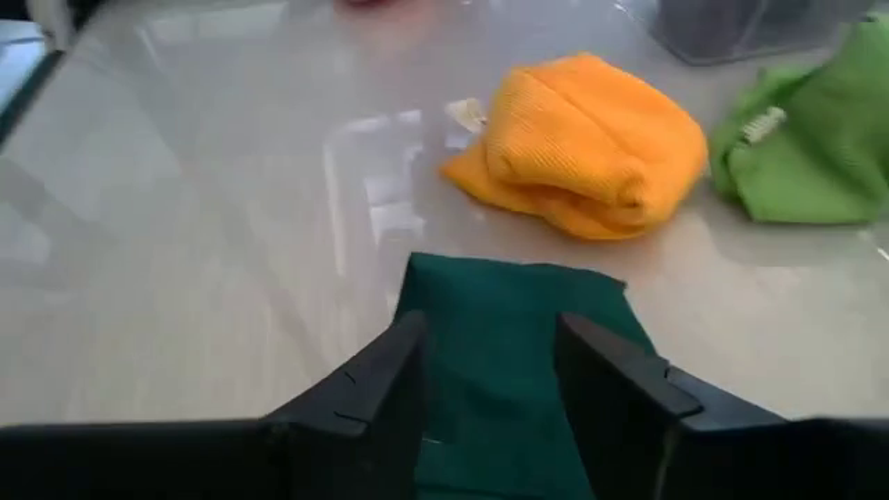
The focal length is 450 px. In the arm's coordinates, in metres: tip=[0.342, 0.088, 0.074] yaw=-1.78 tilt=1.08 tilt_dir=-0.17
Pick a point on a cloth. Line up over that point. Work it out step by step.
Cloth: pixel (585, 159)
Going straight down, the gripper lands at: (491, 445)
Error right in the picture ~ 0.052 m
Error up in the picture ~ 0.118 m
Picture right, in the arm's axes = (cos(yaw), sin(yaw)) = (cos(-1.78), sin(-1.78)) = (-0.208, -0.978)
Picture up, in the arm's axes = (-sin(yaw), cos(yaw)) = (0.978, -0.208)
Move = error right * picture right + error up * picture up = 0.052 * (-0.208, -0.978) + 0.118 * (0.978, -0.208) = (0.105, -0.075) m
Target = tip + move = (0.342, 0.088) + (0.105, -0.075) = (0.447, 0.013) m
Length of the move = sqrt(0.105**2 + (-0.075)**2) = 0.129 m
Lined up before the move (within 0.02 m)? 0.129 >= 0.02, so no
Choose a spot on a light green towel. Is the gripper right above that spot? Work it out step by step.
Light green towel: pixel (803, 178)
Going straight down, the gripper lands at: (491, 445)
Error right in the picture ~ 0.170 m
Error up in the picture ~ 0.125 m
Picture right, in the arm's axes = (cos(yaw), sin(yaw)) = (cos(-1.78), sin(-1.78)) = (-0.208, -0.978)
Picture up, in the arm's axes = (-sin(yaw), cos(yaw)) = (0.978, -0.208)
Move = error right * picture right + error up * picture up = 0.170 * (-0.208, -0.978) + 0.125 * (0.978, -0.208) = (0.087, -0.192) m
Target = tip + move = (0.342, 0.088) + (0.087, -0.192) = (0.429, -0.104) m
Length of the move = sqrt(0.087**2 + (-0.192)**2) = 0.211 m
Lined up (within 0.02 m)? 0.211 >= 0.02, so no
